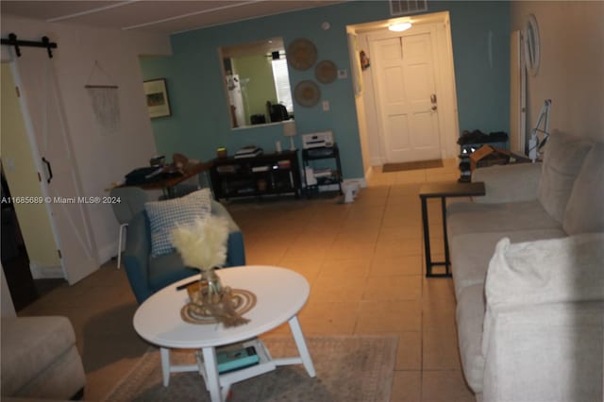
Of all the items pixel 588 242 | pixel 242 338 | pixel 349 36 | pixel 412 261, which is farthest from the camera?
pixel 349 36

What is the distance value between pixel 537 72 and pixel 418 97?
3.35 metres

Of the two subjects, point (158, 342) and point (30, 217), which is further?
point (30, 217)

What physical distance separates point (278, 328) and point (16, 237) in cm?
404

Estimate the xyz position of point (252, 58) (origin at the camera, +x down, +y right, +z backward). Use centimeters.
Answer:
(-246, -86, -855)

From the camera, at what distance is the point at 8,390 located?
7.30ft

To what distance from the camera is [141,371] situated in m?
2.80

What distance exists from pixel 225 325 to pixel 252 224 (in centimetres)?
357

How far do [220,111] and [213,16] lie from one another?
1.41m

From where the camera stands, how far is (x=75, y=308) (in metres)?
3.93

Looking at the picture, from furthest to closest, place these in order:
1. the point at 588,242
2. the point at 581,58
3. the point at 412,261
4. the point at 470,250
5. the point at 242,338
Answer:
the point at 412,261 > the point at 581,58 > the point at 470,250 > the point at 242,338 > the point at 588,242

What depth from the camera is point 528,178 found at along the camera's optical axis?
3.52m

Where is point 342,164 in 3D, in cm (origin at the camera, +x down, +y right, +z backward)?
(-50, 55, -676)

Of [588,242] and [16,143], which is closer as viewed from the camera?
[588,242]

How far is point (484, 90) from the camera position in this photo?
20.4 feet

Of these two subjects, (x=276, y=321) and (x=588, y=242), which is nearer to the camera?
(x=588, y=242)

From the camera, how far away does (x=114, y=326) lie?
11.4 ft

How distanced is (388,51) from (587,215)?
5874 mm

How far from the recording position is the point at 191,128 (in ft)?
23.3

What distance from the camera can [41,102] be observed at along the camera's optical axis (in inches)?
173

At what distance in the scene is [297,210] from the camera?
6047 millimetres

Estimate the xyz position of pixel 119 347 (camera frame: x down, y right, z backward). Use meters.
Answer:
(0.94, -1.17, -3.16)

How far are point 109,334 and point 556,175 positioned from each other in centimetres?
307
